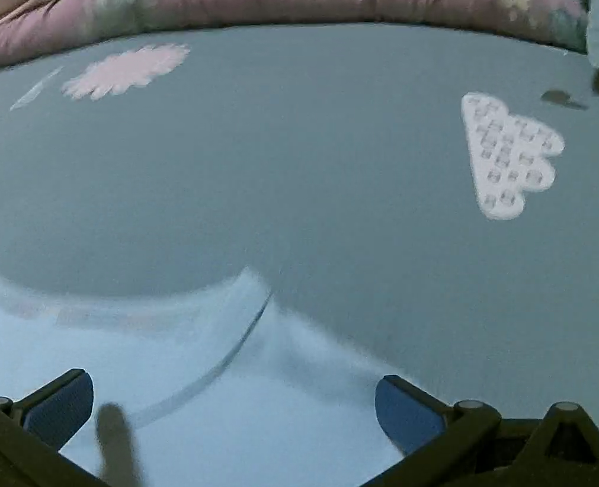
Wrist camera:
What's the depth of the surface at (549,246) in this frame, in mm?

185 millimeters

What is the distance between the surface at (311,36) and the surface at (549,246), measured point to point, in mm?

341 millimeters

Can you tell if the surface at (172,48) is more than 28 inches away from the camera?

No

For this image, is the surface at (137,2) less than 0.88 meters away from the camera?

Yes

